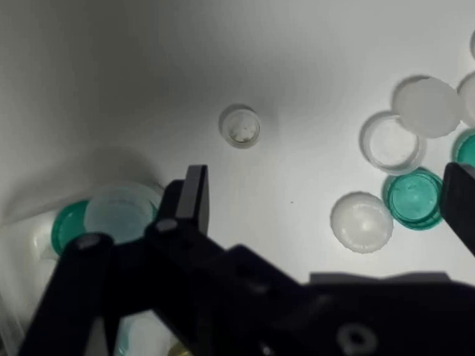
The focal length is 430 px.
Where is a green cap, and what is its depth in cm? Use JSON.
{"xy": [411, 191], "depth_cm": 29.3}
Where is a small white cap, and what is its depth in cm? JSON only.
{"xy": [361, 219], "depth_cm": 29.4}
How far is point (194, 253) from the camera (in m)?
0.102
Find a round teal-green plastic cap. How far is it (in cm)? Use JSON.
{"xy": [66, 228], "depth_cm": 28.6}
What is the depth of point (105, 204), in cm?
25.0
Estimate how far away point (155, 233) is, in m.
0.112
